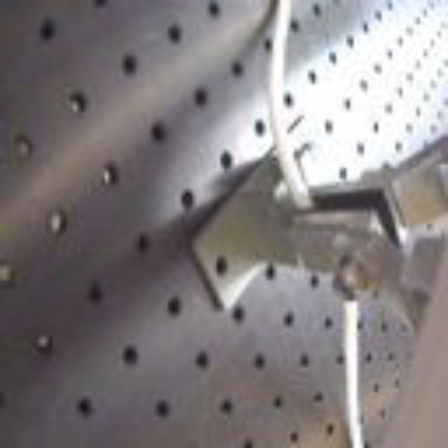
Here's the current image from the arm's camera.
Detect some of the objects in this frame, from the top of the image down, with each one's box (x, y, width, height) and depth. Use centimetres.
- metal pegboard: [0, 0, 448, 448], 13.8 cm
- white cable: [270, 0, 42, 210], 15.3 cm

